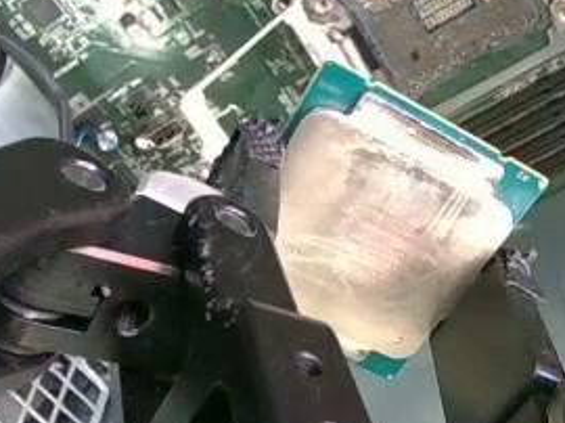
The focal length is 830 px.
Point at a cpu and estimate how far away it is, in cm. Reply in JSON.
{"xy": [386, 235], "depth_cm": 14.6}
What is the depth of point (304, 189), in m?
0.141
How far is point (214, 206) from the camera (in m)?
0.116
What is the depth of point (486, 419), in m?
0.130
